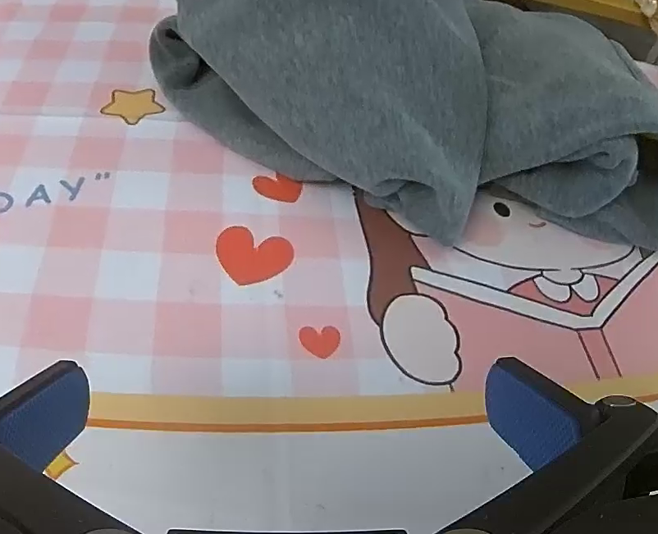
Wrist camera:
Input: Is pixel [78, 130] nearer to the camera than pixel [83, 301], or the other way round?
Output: Pixel [83, 301].
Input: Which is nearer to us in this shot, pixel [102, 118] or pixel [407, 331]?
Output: Pixel [407, 331].
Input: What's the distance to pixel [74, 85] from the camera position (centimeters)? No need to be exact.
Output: Roughly 32 centimetres.
